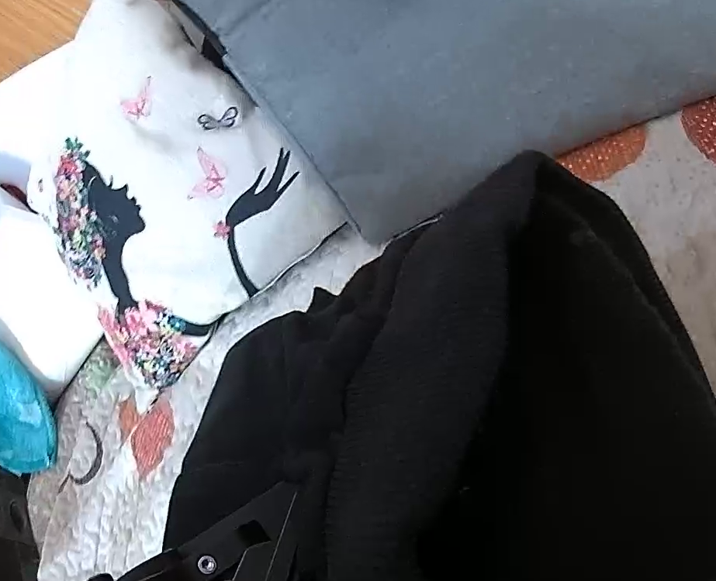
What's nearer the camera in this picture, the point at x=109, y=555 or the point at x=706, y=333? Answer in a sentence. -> The point at x=706, y=333 sits closer.
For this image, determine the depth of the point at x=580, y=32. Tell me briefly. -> About 0.210 metres from the camera.
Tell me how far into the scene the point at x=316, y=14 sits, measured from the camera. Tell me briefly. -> 0.264 metres or so.
